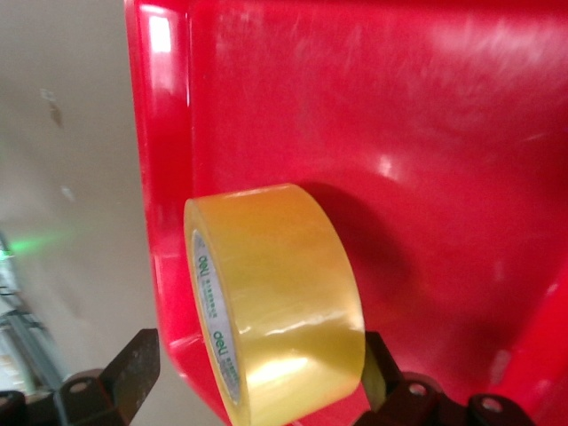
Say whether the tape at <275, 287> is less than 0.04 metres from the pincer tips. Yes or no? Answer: No.
